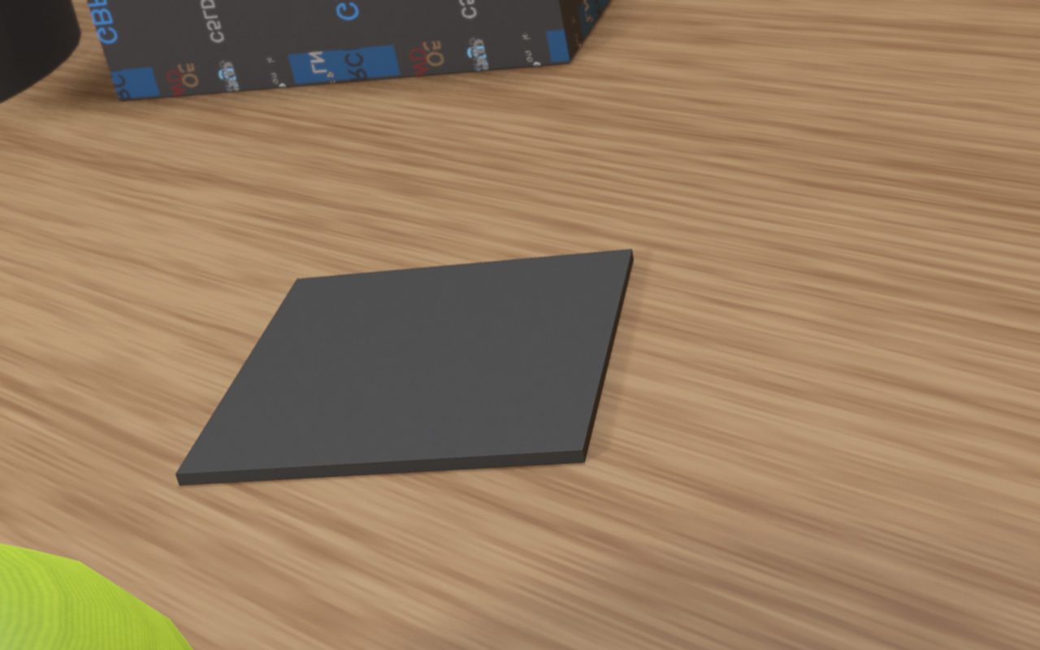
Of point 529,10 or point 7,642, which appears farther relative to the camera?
point 529,10

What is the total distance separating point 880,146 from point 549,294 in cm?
10.5

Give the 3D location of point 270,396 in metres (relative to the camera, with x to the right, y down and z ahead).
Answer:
(-0.054, 0.015, 0.346)

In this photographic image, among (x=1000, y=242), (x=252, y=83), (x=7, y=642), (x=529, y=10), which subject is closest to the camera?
(x=7, y=642)

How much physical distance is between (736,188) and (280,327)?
120 mm

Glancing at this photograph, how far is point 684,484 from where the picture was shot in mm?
293

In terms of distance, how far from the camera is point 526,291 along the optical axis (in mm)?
368

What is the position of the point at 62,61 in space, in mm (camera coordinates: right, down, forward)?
(-179, -103, 621)

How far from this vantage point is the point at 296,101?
528 millimetres

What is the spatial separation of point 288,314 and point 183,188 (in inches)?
4.46

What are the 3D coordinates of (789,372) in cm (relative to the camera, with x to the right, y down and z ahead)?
(5.4, 1.0, 32.1)

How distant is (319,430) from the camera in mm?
329

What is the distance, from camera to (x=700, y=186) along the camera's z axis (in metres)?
0.41

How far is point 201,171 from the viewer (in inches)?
19.12

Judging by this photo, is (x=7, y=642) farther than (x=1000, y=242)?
No

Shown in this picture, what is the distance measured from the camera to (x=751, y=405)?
0.31m

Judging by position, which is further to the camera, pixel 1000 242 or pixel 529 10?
pixel 529 10

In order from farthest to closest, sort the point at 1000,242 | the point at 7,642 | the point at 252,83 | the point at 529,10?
1. the point at 252,83
2. the point at 529,10
3. the point at 1000,242
4. the point at 7,642

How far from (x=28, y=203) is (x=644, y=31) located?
0.672 feet

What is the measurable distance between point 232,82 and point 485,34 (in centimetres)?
9.5

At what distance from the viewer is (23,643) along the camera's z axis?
0.559 feet

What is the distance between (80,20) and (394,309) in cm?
36.3

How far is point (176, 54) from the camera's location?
1.792 ft
